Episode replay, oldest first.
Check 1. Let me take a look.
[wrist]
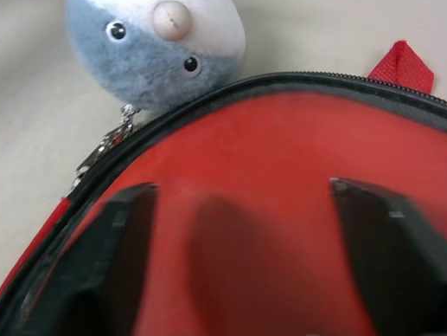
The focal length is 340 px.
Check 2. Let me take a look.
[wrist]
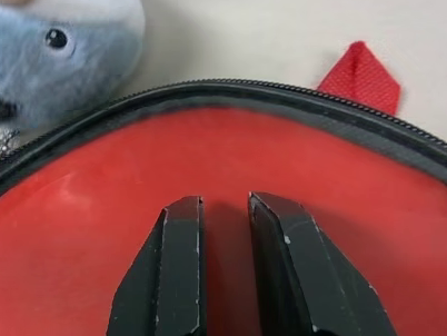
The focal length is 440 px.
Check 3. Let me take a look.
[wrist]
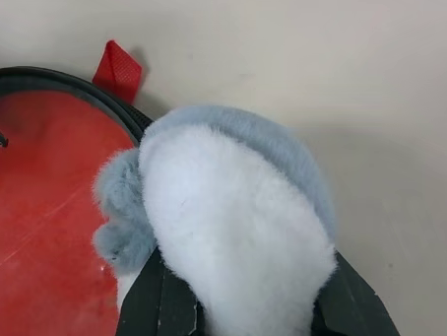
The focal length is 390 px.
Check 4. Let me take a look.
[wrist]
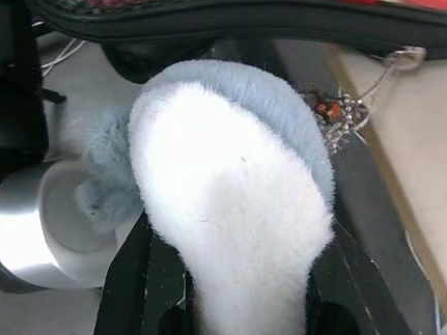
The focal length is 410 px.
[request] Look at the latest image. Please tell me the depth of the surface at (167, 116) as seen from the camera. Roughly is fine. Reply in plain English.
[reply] The camera is 3 inches from the surface at (167, 116).
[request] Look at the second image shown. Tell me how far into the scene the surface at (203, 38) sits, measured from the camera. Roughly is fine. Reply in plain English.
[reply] The surface at (203, 38) sits about 7 inches away.
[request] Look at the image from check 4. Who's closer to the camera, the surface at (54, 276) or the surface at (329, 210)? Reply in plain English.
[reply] The closer one is the surface at (329, 210).
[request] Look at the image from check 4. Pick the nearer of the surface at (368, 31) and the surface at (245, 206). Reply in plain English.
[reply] It looks like the surface at (245, 206) is nearer.
